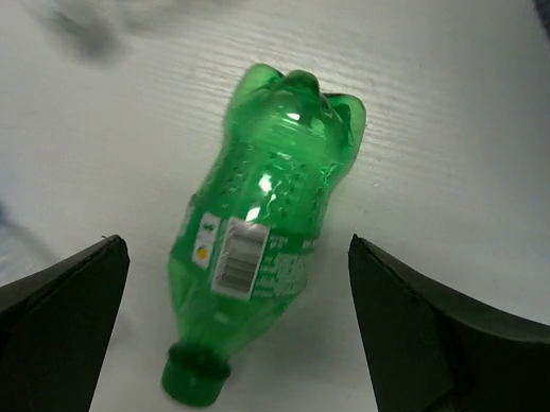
If you stretched a string from point (171, 193) straight to point (432, 344), how long would it be?
[a] 28 centimeters
[b] 44 centimeters
[c] 11 centimeters
[d] 17 centimeters
Answer: d
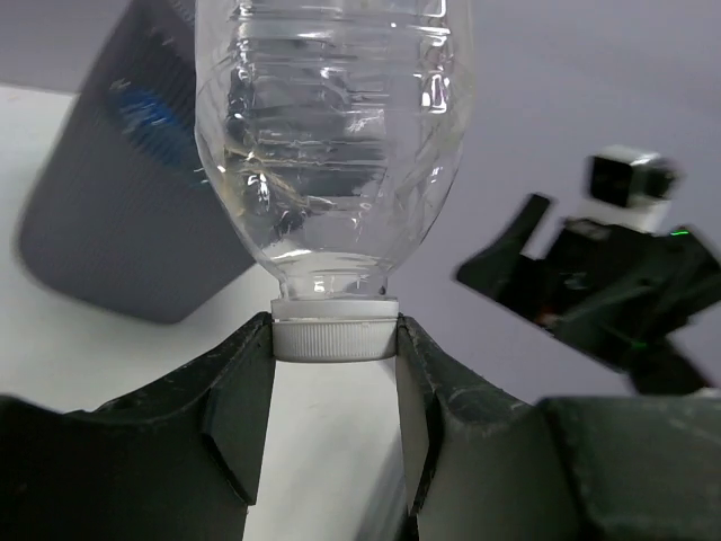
If you stretched a string from point (227, 200) straight to point (407, 450), how long would it be?
[a] 14 centimeters
[b] 8 centimeters
Answer: b
